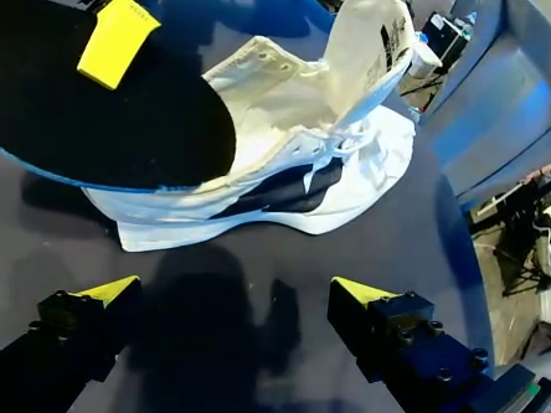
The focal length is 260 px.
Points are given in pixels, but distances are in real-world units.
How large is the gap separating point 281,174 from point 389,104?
269 millimetres

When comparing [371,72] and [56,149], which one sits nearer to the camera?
[56,149]

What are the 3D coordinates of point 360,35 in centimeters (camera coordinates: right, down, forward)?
(5.2, -9.4, 12.0)

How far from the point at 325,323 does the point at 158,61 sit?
220 millimetres

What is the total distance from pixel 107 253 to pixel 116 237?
0.051 feet

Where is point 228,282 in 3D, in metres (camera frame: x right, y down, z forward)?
(-0.034, 0.059, 0.194)

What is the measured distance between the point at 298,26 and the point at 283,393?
476 millimetres

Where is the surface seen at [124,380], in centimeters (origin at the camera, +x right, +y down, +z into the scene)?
(-10.7, 13.8, 14.3)

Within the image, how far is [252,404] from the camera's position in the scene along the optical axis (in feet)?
0.534

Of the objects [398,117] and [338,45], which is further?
[398,117]

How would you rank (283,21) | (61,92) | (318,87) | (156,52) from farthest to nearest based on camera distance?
(283,21)
(318,87)
(156,52)
(61,92)

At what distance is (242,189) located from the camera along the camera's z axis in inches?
5.42

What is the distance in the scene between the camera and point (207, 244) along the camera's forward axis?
0.657ft

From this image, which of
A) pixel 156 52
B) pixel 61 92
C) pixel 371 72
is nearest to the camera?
pixel 61 92

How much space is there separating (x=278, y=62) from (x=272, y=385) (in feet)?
0.751

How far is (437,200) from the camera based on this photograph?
0.936 feet

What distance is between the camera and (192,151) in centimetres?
12.8

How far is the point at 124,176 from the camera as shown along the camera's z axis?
9.4cm

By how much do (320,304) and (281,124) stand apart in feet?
0.486

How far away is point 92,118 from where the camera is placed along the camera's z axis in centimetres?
8.2

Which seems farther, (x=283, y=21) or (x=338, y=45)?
(x=283, y=21)

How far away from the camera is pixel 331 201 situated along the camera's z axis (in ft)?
0.652

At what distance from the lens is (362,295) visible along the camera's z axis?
0.300 ft
